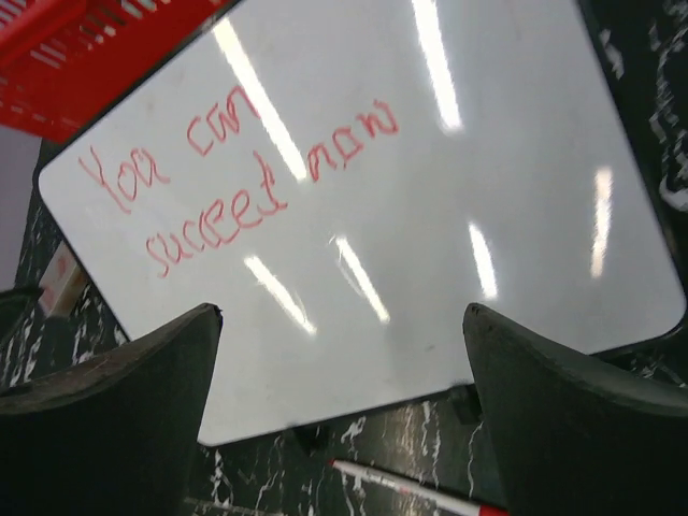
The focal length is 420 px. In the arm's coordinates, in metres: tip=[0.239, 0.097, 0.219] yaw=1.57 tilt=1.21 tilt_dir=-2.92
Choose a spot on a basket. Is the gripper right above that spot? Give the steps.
Basket: at (72, 54)
Where the gripper would land: (486, 352)
Offset right in the picture ≈ -0.266 m
Offset up in the picture ≈ 0.242 m
Picture right, in the arm's axes = (cos(yaw), sin(yaw)) = (cos(1.57), sin(1.57)) = (0.001, 1.000)
Picture up, in the arm's axes = (-sin(yaw), cos(yaw)) = (-1.000, 0.001)
Move = offset right * picture right + offset up * picture up = -0.266 * (0.001, 1.000) + 0.242 * (-1.000, 0.001) = (-0.242, -0.266) m
New position = tip + move = (0.239, 0.097) + (-0.242, -0.266) = (-0.003, -0.169) m
Distance to move = sqrt((-0.242)^2 + (-0.266)^2) = 0.360 m
Lined up (within 0.02 m)? 0.360 >= 0.02, so no
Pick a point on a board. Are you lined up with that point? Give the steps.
Board: at (340, 172)
Where the gripper would land: (486, 352)
Offset right in the picture ≈ -0.051 m
Offset up in the picture ≈ 0.107 m
Picture right, in the arm's axes = (cos(yaw), sin(yaw)) = (cos(1.57), sin(1.57)) = (0.001, 1.000)
Picture up, in the arm's axes = (-sin(yaw), cos(yaw)) = (-1.000, 0.001)
Move = offset right * picture right + offset up * picture up = -0.051 * (0.001, 1.000) + 0.107 * (-1.000, 0.001) = (-0.107, -0.051) m
New position = tip + move = (0.239, 0.097) + (-0.107, -0.051) = (0.132, 0.046) m
Distance to move = sqrt((-0.107)^2 + (-0.051)^2) = 0.119 m
Lined up (within 0.02 m)? 0.119 >= 0.02, so no
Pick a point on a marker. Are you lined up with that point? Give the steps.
Marker: at (400, 484)
Where the gripper would land: (486, 352)
Offset right in the picture ≈ -0.076 m
Offset up in the picture ≈ -0.099 m
Picture right, in the arm's axes = (cos(yaw), sin(yaw)) = (cos(1.57), sin(1.57)) = (0.001, 1.000)
Picture up, in the arm's axes = (-sin(yaw), cos(yaw)) = (-1.000, 0.001)
Move = offset right * picture right + offset up * picture up = -0.076 * (0.001, 1.000) + (-0.099) * (-1.000, 0.001) = (0.099, -0.076) m
New position = tip + move = (0.239, 0.097) + (0.099, -0.076) = (0.338, 0.021) m
Distance to move = sqrt(0.099^2 + (-0.076)^2) = 0.125 m
Lined up (within 0.02 m)? 0.125 >= 0.02, so no
